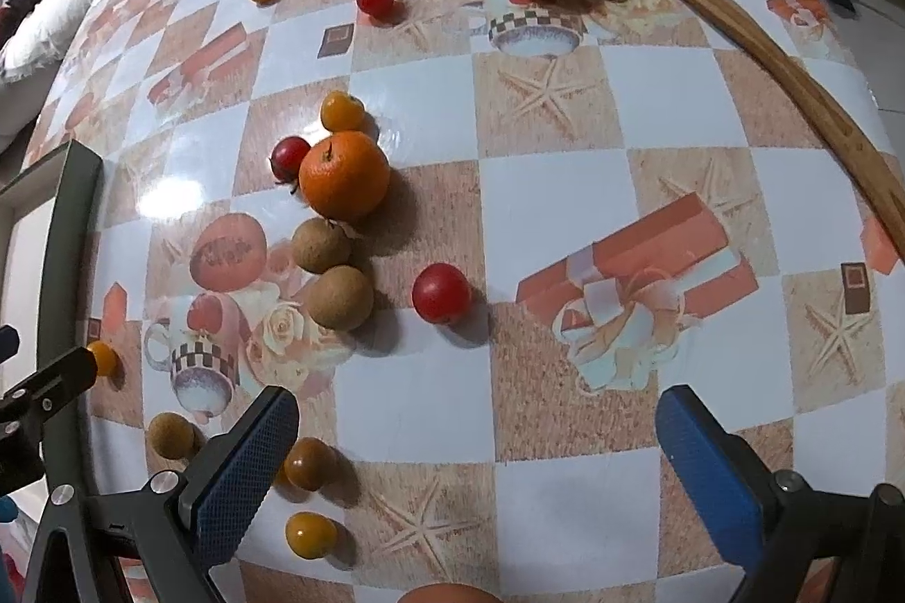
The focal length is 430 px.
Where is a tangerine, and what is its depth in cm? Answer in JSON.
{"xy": [345, 175], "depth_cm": 15.8}
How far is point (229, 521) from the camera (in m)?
0.065
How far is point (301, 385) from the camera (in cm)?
17.0
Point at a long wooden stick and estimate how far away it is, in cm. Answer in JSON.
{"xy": [750, 32], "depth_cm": 17.1}
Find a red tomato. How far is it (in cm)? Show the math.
Pixel: (442, 293)
Edges: (422, 269), (460, 320)
Size in the image = sqrt((460 - 422)^2 + (320 - 269)^2) = 64 px
True size ≈ 2.3 cm
Depth = focal length * true size / size in the image = 430 * 2.3 / 64 = 15.5 cm
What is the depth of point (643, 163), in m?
0.174
